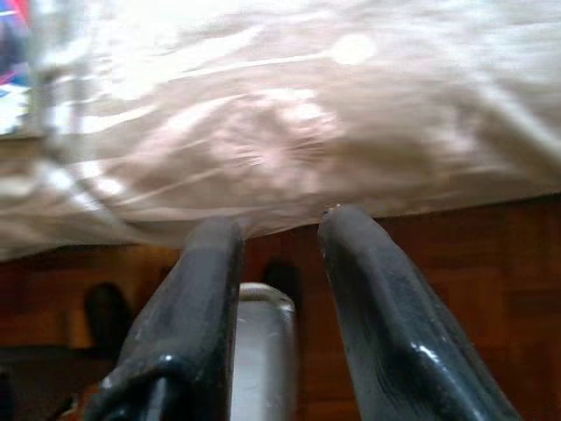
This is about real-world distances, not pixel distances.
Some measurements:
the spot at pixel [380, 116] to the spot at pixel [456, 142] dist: 6 centimetres
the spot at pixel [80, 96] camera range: 23 centimetres
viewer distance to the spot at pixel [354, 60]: 24 centimetres
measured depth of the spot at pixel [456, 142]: 25 centimetres
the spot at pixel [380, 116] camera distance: 24 centimetres
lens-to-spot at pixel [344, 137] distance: 24 centimetres
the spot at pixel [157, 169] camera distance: 24 centimetres
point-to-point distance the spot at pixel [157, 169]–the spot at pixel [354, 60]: 15 centimetres
